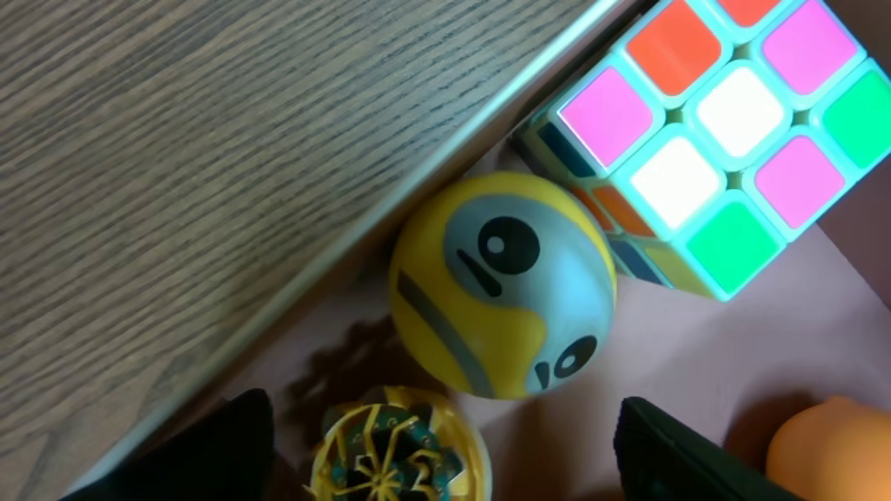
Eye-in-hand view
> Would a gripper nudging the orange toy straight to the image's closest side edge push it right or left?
right
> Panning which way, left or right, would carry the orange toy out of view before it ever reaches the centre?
left
